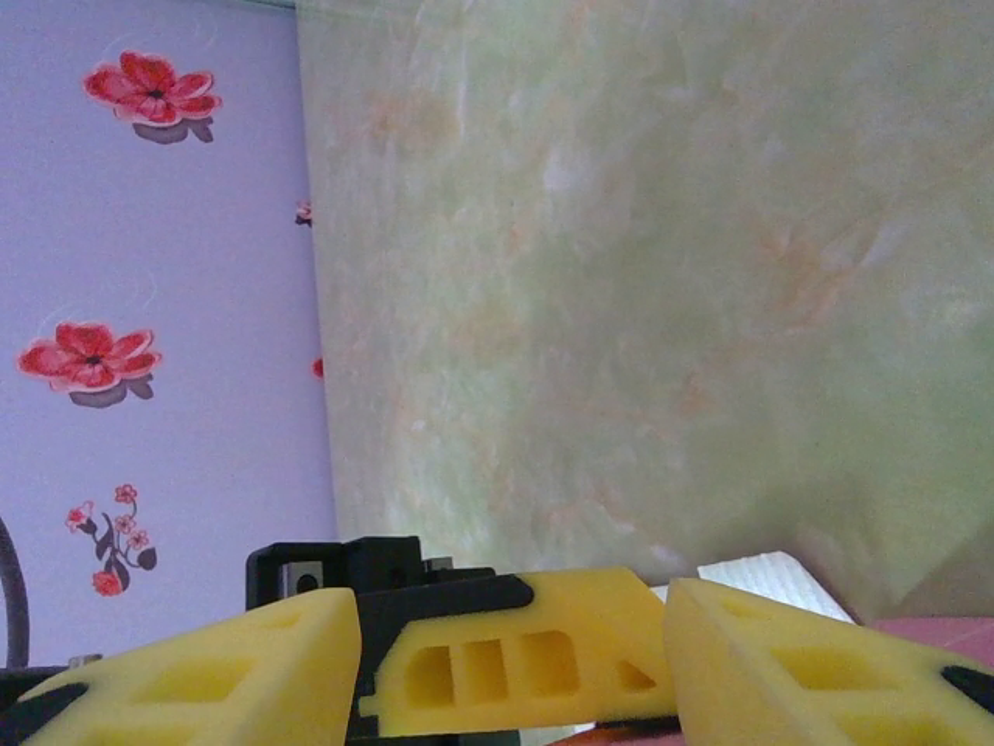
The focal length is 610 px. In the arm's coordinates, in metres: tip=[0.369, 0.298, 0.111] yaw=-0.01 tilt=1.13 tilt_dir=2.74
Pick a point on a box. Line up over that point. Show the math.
Box: pixel (761, 575)
Going straight down, the gripper lands at: (890, 510)
Gap right in the image ≈ -0.031 m
Gap up in the image ≈ -0.026 m
Image right, in the arm's axes = (cos(yaw), sin(yaw)) = (cos(-0.01), sin(-0.01)) = (1.000, -0.010)
Image up, in the arm's axes = (-sin(yaw), cos(yaw)) = (0.010, 1.000)
Move = gap right · image right + gap up · image up = -0.031 · (1.000, -0.010) + (-0.026) · (0.010, 1.000) = (-0.031, -0.026) m
New position = tip + move = (0.369, 0.298) + (-0.031, -0.026) = (0.338, 0.272) m
Distance to move = √((-0.031)² + (-0.026)²) = 0.040 m
Already lined up (within 0.02 m)? 0.040 ≥ 0.02, so no
